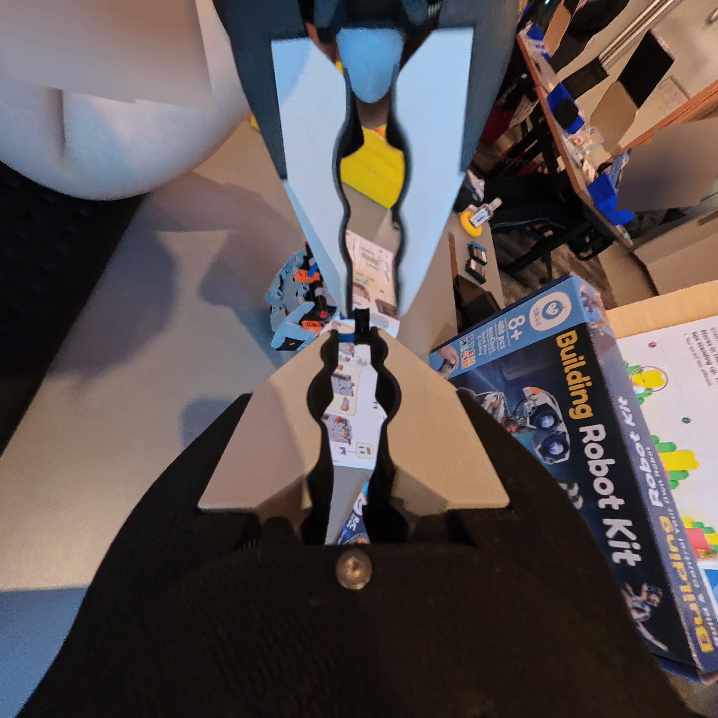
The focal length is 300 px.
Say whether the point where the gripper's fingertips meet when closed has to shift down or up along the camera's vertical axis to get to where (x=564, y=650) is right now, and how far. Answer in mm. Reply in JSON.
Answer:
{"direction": "down", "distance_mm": 54}

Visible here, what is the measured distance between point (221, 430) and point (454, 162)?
4.81 inches

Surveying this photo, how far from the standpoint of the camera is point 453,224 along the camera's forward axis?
0.709 metres

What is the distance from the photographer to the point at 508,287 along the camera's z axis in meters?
2.443

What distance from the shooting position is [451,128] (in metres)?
0.109

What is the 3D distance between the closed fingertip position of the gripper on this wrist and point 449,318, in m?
0.451

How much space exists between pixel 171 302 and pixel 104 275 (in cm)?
5.7

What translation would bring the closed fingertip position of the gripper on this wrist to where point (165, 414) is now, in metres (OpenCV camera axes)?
(-0.171, 0.063, 0.116)

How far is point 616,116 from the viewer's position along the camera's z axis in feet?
5.984

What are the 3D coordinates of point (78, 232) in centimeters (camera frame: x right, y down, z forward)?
(-24.6, -11.2, 26.5)

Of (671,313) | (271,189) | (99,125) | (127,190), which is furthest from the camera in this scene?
(271,189)

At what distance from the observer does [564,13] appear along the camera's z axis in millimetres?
2368

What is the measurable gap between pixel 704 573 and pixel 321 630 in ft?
1.429

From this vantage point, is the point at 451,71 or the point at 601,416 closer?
the point at 451,71

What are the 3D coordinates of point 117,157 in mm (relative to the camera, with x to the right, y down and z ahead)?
(-188, -157, 235)

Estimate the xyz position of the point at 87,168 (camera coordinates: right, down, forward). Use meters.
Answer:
(-0.214, -0.150, 0.237)

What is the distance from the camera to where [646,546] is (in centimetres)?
21.3

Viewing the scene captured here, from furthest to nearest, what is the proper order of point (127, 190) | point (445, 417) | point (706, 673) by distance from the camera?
point (127, 190)
point (706, 673)
point (445, 417)

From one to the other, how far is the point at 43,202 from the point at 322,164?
0.299 meters

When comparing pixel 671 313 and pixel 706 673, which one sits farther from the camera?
pixel 671 313

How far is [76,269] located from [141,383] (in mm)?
108

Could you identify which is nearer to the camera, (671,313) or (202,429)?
(202,429)

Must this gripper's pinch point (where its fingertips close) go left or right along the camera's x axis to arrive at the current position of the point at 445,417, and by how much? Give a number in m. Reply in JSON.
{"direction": "right", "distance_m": 0.026}

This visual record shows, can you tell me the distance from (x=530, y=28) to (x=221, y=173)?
418.6cm

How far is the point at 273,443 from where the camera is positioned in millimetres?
78

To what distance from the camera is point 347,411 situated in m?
0.370

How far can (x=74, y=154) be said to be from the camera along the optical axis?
0.230 metres
